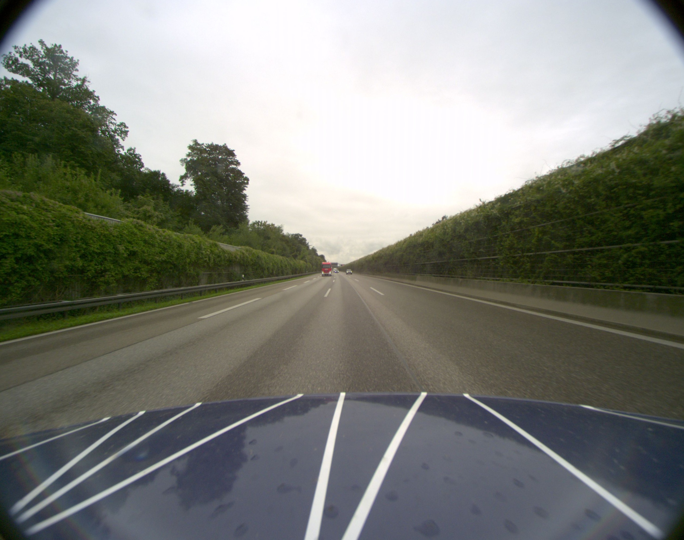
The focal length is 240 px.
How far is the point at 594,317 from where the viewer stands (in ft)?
19.9

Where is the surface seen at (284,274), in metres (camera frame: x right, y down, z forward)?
(-11.21, 0.26, 45.75)

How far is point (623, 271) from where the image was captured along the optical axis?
6.11 metres

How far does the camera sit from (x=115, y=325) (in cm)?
845

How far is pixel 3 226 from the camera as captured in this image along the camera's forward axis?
7.50 m

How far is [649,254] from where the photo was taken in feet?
18.1

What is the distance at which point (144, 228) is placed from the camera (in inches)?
528

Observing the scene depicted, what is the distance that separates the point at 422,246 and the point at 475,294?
1015 centimetres

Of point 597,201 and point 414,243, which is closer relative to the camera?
point 597,201

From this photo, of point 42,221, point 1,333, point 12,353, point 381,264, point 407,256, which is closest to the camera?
point 12,353

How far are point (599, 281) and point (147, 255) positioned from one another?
62.0 ft

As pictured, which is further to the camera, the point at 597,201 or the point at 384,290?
the point at 384,290

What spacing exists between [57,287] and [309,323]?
1036cm

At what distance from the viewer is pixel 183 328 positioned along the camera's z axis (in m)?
7.50

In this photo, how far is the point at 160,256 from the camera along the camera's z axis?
14.0 m

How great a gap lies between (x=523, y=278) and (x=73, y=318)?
18.4 m

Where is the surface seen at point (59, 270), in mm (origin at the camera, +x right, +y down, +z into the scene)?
(-10943, -89, 9257)

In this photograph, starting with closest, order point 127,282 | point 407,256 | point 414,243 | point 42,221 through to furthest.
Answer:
point 42,221
point 127,282
point 414,243
point 407,256

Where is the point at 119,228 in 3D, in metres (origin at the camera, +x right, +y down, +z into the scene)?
(-10.95, -2.17, 11.75)

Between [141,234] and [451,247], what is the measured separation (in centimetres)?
1799

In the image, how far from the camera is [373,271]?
48.5m

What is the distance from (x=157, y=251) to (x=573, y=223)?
18.6 metres

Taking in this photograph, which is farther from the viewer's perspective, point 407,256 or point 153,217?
point 407,256
